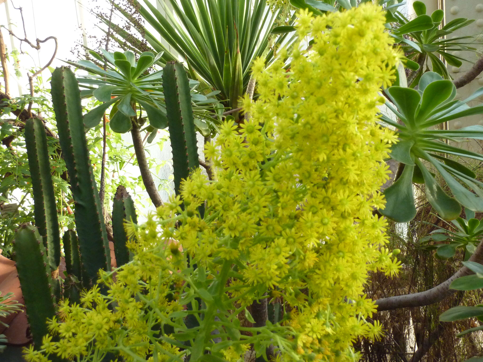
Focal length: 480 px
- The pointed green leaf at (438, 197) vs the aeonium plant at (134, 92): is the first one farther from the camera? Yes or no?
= No
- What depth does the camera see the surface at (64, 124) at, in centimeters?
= 89.2
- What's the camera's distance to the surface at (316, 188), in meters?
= 0.570
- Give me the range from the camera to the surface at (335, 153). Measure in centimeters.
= 55.1
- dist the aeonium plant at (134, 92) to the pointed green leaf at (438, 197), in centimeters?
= 70.5
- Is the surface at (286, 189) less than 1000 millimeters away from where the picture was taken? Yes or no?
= Yes
